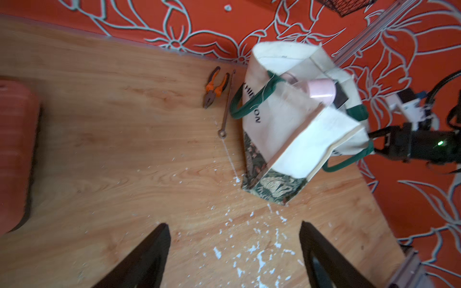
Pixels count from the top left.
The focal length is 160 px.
> From the tips of the fingers, how far is it to the dark green strap at [237, 113], in centimeters? A rough figure will do.
Estimated at 24cm.
